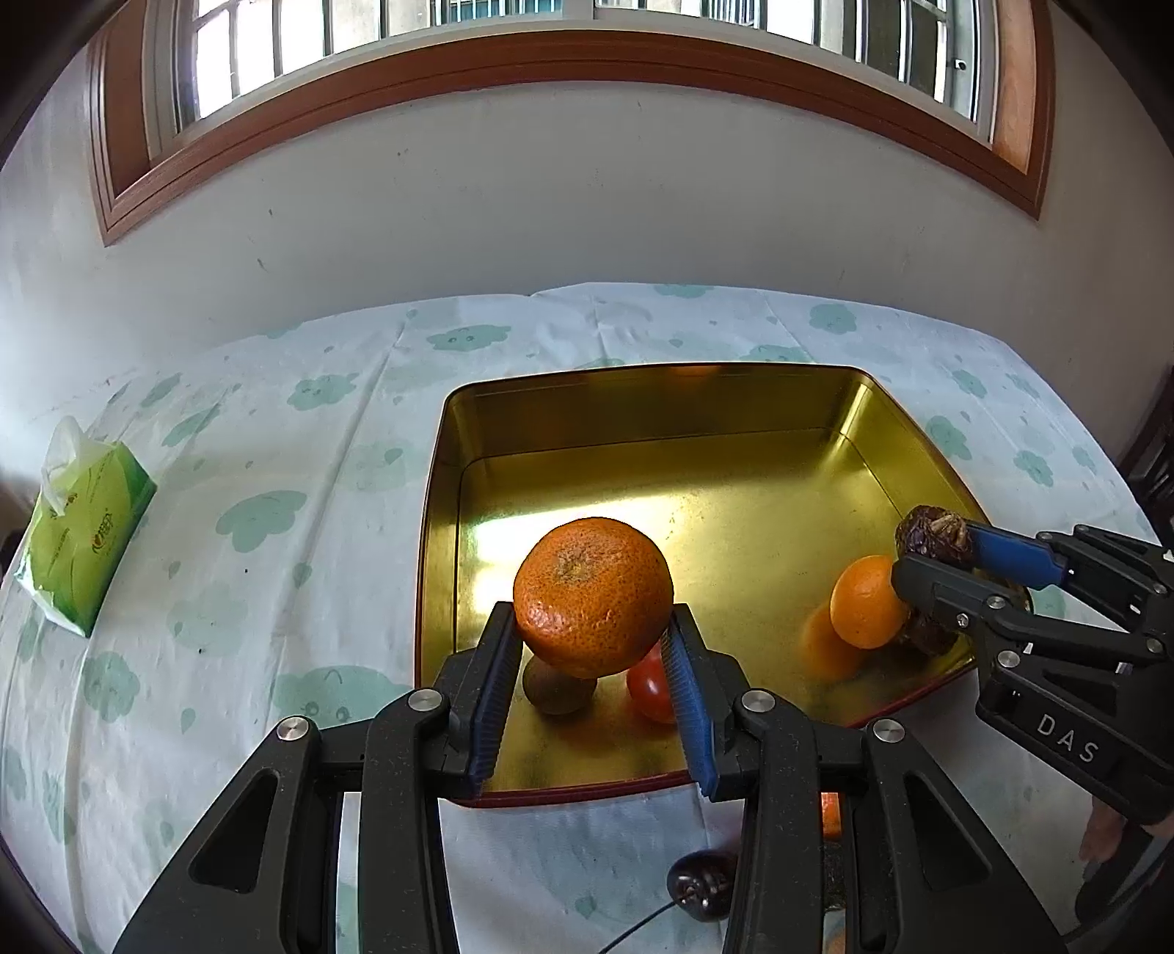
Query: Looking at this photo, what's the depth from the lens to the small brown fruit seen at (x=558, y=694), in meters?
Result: 0.142 m.
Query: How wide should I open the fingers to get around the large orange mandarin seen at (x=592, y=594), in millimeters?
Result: 38 mm.
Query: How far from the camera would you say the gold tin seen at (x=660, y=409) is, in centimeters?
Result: 23.5 cm.
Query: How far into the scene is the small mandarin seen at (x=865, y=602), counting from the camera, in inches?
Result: 5.9 in.
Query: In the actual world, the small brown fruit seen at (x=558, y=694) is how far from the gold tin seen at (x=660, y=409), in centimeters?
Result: 15.4 cm.
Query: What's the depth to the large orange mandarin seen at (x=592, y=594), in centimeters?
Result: 10.2 cm.
